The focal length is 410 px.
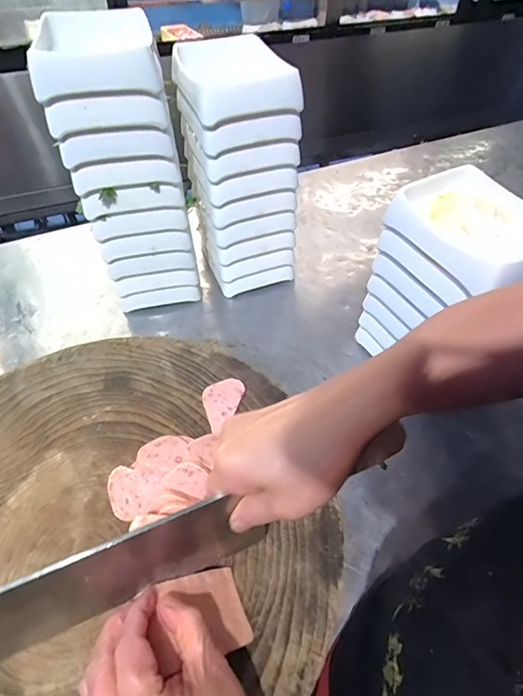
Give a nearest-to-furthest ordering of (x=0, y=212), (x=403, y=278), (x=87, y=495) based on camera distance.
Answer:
(x=87, y=495)
(x=403, y=278)
(x=0, y=212)

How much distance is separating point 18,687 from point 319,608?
0.218 metres

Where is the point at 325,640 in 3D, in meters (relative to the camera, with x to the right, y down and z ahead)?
(0.049, 0.221, 0.321)

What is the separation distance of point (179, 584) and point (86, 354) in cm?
27.4

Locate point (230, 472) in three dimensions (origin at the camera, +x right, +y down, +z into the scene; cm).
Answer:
(-1.7, 7.0, 23.9)

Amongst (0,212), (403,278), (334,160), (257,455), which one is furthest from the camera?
(334,160)

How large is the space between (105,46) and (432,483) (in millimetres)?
662

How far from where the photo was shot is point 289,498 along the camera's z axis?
9.29 inches

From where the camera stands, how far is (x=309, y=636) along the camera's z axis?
32.2cm

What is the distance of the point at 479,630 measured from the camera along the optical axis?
20.3cm

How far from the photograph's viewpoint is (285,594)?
0.338 metres

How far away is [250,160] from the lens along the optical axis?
0.509 m

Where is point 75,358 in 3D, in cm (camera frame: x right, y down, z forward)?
(-21.0, 1.1, 47.6)

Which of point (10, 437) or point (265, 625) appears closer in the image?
point (265, 625)

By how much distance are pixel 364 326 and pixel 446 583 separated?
15.03 inches

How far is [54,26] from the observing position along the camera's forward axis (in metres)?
0.476

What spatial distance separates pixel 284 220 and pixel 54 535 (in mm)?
469

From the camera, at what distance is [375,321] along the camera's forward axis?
56.4 cm

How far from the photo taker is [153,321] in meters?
0.676

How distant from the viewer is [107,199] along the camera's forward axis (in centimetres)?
51.2

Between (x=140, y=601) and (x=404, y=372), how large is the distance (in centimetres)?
23.3

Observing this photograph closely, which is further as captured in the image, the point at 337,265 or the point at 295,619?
the point at 337,265

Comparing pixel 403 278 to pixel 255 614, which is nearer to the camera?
pixel 255 614
